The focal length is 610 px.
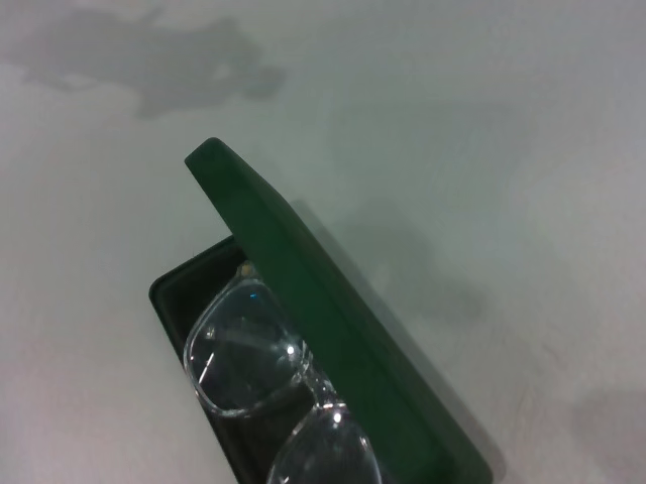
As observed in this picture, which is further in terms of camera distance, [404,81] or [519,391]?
[404,81]

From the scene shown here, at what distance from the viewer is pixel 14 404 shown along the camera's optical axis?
0.872 ft

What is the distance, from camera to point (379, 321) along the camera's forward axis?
0.250 meters

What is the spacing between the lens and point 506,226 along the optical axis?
0.871 feet

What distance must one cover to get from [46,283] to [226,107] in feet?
0.427

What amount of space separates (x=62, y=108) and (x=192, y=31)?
91 millimetres

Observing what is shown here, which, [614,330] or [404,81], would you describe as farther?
[404,81]

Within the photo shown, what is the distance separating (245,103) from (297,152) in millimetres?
51

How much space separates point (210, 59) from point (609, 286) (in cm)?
25.1

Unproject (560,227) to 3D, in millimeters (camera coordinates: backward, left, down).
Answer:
(-260, -98, -7)

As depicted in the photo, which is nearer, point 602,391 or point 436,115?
point 602,391

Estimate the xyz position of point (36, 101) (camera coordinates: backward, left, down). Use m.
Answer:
(-0.375, 0.178, -0.086)

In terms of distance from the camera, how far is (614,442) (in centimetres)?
21.2

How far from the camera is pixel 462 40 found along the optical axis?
33.4cm

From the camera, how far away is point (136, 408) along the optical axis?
255 millimetres

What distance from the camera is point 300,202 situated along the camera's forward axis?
0.291 meters

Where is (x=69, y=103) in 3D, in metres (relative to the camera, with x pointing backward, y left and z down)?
(-0.368, 0.156, -0.084)

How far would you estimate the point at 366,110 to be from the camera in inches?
12.51

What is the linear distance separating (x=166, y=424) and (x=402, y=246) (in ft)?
0.404

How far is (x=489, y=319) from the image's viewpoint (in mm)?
244

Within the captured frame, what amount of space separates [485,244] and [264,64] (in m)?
0.171
